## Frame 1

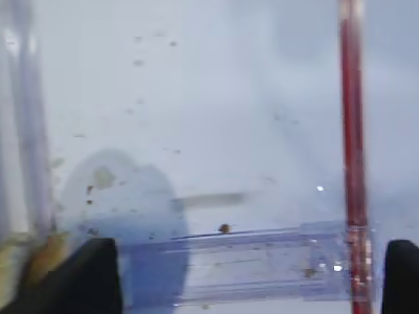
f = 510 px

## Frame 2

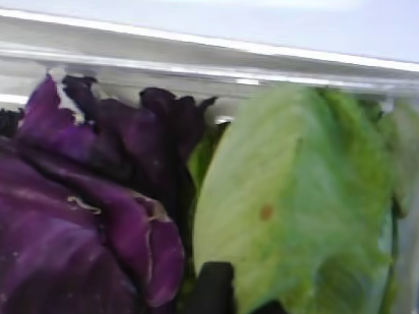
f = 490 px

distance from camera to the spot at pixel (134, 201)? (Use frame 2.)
approx. 16.2cm
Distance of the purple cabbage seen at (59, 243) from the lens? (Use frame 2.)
approx. 16.5cm
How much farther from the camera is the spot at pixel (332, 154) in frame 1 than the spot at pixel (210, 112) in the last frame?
7.4cm
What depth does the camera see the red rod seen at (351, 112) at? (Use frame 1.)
approx. 25.3cm
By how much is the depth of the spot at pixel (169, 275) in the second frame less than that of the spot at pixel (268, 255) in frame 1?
10.6cm
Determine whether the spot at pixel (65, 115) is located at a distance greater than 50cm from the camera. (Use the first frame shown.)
no
